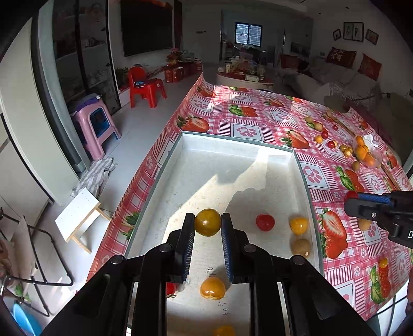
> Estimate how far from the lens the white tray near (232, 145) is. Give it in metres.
0.274 m from the camera.
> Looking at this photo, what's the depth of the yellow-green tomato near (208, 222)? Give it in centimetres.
Looks like 10.9 cm.
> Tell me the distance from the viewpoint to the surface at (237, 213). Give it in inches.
Roughly 8.0 in from the viewpoint.
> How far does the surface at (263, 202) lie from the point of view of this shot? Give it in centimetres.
Maybe 21.7 cm.
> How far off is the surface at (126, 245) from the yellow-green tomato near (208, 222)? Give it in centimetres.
Approximately 11.7 cm.
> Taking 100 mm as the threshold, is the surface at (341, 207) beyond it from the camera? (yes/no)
Yes
